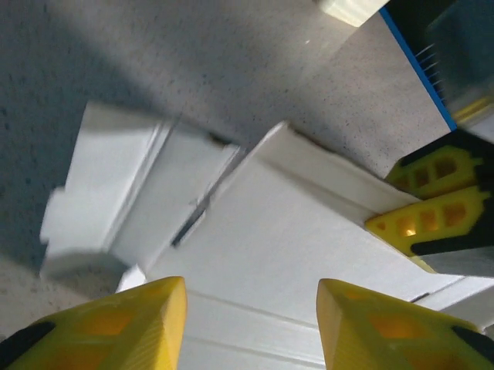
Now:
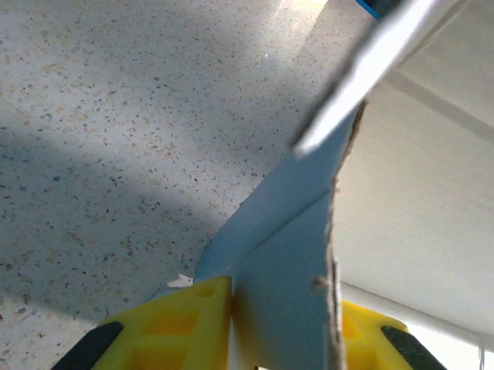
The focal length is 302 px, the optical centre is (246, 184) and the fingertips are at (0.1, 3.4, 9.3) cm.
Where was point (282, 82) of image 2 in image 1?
[300, 96]
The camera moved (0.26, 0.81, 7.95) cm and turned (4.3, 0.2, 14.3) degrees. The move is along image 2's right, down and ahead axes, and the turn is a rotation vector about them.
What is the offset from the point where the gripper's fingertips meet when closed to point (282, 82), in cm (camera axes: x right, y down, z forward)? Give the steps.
Same point in image 1: (300, 96)
Lens distortion: small
Corrected for the turn = (300, 96) rotated by (-4.3, -0.2, -14.3) degrees = (278, 110)
Disparity in y = 110 − 82 = 28 px
Pixels from centre = 110 − 184 = -74 px
Depth = (focal length × move down − pixels from centre × move ahead) ÷ disparity = (302 × 0.81 − (-74) × 7.95) ÷ 28 = (244.62 − (-588.3)) ÷ 28 = 832.92 ÷ 28 = 29.7 cm
Right of the camera = (x − centre x) × depth ÷ focal length = (282 − 246) × 29.7 ÷ 302 = 3.5 cm
Down from the camera = (y − centre y) × depth ÷ focal length = (82 − 184) × 29.7 ÷ 302 = -10.0 cm
Offset = (right, down, depth) − fingertips = (3.5, -10.0, 29.7) − (0.1, 3.4, 9.3) = (3.4, -13.4, 20.4) cm
If I closed now, would that point be between the fingertips? no
